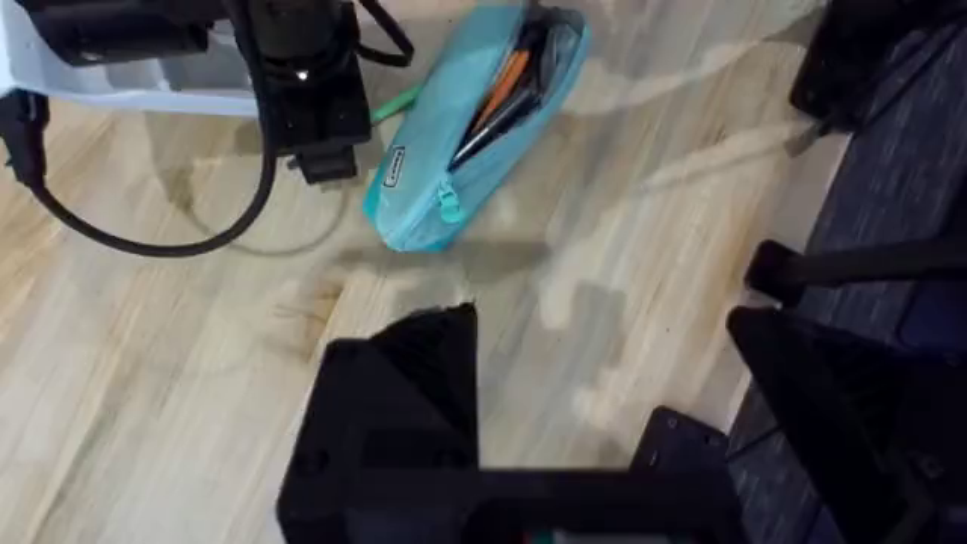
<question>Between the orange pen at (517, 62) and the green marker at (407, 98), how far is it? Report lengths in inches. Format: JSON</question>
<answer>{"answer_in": 3.9}</answer>
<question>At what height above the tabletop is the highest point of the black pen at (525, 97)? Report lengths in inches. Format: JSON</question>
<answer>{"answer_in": 3.0}</answer>
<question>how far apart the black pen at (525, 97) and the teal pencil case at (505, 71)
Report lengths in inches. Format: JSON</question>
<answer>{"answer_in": 1.0}</answer>
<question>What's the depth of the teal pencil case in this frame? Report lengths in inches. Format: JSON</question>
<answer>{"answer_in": 16.8}</answer>
